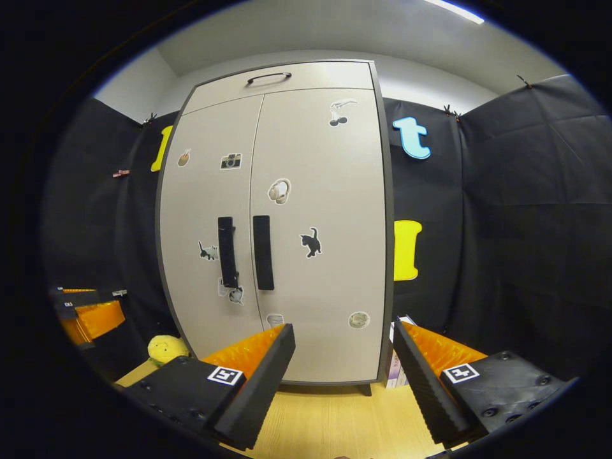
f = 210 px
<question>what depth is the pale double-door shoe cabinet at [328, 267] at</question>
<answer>0.362 m</answer>
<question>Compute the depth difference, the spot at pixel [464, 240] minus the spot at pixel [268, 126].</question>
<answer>0.401 m</answer>
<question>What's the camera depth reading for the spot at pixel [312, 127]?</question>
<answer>0.359 m</answer>
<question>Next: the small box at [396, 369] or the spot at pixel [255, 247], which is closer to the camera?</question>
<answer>the spot at pixel [255, 247]</answer>
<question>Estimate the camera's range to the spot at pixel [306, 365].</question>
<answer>0.386 m</answer>
